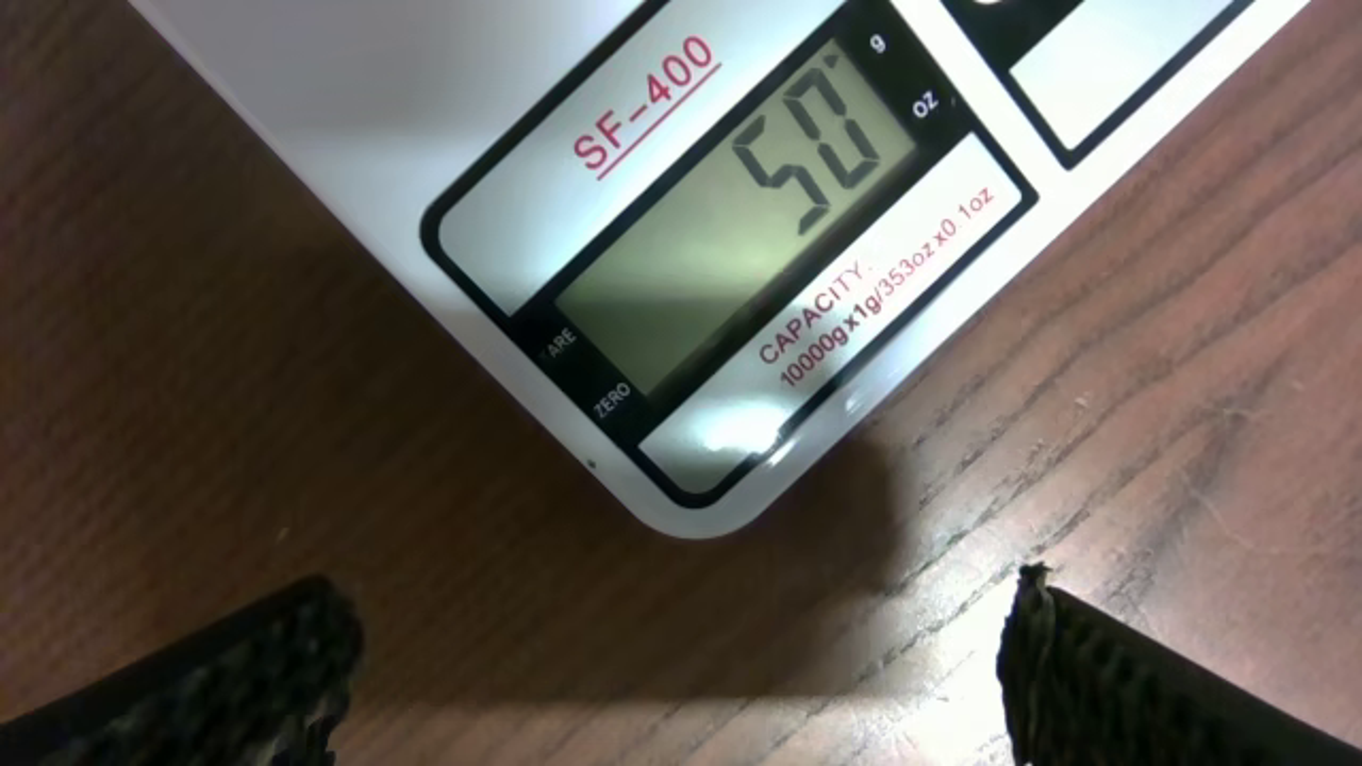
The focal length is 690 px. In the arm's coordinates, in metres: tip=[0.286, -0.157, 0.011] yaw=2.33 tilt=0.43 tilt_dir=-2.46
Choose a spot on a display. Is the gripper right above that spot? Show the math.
Display: at (673, 286)
Spot straight below the gripper: (676, 579)
Gap right in the image ≈ -0.001 m
Gap up in the image ≈ 0.047 m
Image right, in the arm's axes = (cos(yaw), sin(yaw)) = (cos(2.33), sin(2.33)) = (-0.688, 0.725)
Image up, in the arm's axes = (-sin(yaw), cos(yaw)) = (-0.725, -0.688)
Move = gap right × image right + gap up × image up = -0.001 × (-0.688, 0.725) + 0.047 × (-0.725, -0.688) = (-0.033, -0.033) m
Target = tip + move = (0.286, -0.157) + (-0.033, -0.033) = (0.253, -0.190) m
Distance to move = √((-0.033)² + (-0.033)²) = 0.047 m
Lined up (within 0.02 m)? 0.047 ≥ 0.02, so no
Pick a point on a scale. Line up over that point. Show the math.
Scale: at (703, 198)
Spot straight below the gripper: (676, 579)
Gap right in the image ≈ 0.003 m
Gap up in the image ≈ 0.059 m
Image right, in the arm's axes = (cos(yaw), sin(yaw)) = (cos(2.33), sin(2.33)) = (-0.688, 0.725)
Image up, in the arm's axes = (-sin(yaw), cos(yaw)) = (-0.725, -0.688)
Move = gap right × image right + gap up × image up = 0.003 × (-0.688, 0.725) + 0.059 × (-0.725, -0.688) = (-0.045, -0.038) m
Target = tip + move = (0.286, -0.157) + (-0.045, -0.038) = (0.241, -0.195) m
Distance to move = √((-0.045)² + (-0.038)²) = 0.059 m
Lined up before moving (within 0.02 m)? 0.059 ≥ 0.02, so no
